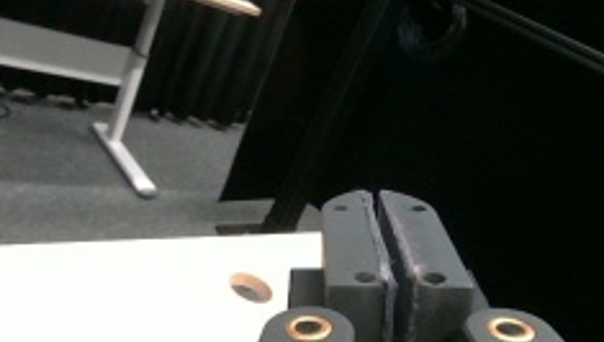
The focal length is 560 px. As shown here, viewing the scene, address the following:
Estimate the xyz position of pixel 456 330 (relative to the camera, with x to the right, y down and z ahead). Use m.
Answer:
(0.022, 0.022, 0.076)

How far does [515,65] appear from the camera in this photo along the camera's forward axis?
1473mm

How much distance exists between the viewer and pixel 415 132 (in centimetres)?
168.2

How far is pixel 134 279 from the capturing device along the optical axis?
49.5 centimetres

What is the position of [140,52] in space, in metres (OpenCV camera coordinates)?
(-0.566, -0.413, 1.996)

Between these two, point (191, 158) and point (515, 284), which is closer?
point (515, 284)

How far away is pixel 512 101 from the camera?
1473 mm

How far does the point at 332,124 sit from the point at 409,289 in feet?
5.56

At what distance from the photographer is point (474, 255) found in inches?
59.83

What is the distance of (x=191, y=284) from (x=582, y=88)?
1.19 metres

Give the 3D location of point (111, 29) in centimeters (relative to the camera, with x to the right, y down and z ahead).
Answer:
(-70.4, -52.3, 211.8)

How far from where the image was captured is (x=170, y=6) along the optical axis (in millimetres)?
2316

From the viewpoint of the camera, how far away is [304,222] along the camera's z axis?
76.69 inches

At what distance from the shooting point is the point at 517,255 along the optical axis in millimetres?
1431

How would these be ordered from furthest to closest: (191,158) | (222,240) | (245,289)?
(191,158), (222,240), (245,289)

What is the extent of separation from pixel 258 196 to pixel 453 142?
65.1 cm

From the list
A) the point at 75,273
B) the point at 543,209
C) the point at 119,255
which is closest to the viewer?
the point at 75,273

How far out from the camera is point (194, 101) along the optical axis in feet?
8.66

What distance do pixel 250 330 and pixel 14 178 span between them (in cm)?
145.4

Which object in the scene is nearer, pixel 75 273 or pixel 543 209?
pixel 75 273

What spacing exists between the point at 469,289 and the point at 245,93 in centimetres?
274.5

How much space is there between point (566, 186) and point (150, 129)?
1717mm

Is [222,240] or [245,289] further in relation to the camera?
[222,240]
